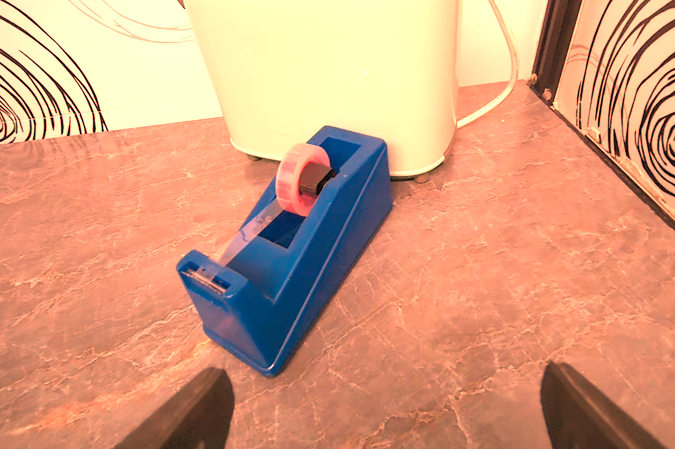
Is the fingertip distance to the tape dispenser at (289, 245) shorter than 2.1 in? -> no
